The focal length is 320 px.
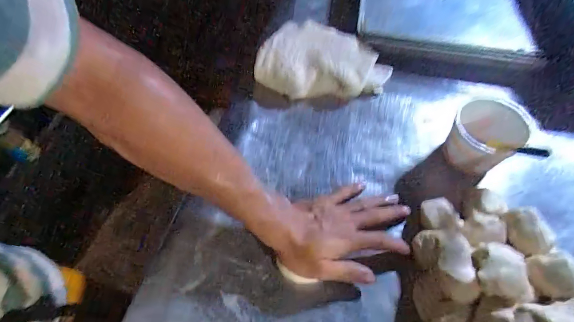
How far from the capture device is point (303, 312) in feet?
1.22

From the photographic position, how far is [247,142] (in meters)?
0.51

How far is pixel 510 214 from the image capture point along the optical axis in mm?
382

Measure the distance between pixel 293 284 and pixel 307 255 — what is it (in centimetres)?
5.6

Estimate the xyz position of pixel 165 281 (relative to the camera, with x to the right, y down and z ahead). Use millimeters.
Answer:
(-142, 141, 376)

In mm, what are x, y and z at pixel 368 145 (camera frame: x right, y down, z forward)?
(127, -24, 501)

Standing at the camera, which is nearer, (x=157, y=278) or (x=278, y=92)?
(x=157, y=278)

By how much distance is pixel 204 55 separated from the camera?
50.1 cm

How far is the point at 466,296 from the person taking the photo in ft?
1.11

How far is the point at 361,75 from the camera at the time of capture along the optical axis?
53.2 centimetres

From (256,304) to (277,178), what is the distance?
17.1 cm

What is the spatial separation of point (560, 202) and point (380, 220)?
0.835 feet

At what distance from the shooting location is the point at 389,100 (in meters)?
0.53

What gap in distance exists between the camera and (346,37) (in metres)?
0.56

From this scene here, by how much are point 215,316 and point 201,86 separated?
1.192 feet

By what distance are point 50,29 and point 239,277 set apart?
0.31 meters

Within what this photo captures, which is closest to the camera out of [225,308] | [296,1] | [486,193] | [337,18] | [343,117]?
[225,308]

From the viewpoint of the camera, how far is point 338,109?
53.1 centimetres

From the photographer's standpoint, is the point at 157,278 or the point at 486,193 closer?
the point at 157,278

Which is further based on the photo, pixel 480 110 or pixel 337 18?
pixel 337 18

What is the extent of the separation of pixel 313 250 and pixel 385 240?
0.306 ft

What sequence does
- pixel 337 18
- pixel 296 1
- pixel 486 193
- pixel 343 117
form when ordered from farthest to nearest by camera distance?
pixel 337 18 > pixel 296 1 > pixel 343 117 > pixel 486 193

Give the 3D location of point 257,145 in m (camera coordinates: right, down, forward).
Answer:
(-0.047, -0.025, 0.513)
